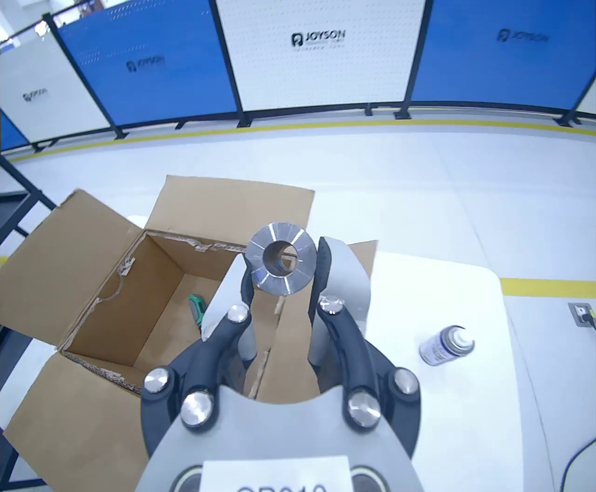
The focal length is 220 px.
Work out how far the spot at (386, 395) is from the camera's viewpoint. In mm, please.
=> 69 mm.
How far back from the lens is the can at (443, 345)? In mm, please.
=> 315 mm.
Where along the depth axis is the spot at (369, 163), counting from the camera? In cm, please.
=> 164.3 cm.
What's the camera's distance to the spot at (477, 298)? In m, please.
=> 0.427 m.
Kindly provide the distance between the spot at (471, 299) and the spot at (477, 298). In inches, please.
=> 0.5 in.
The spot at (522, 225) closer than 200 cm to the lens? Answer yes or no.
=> Yes.
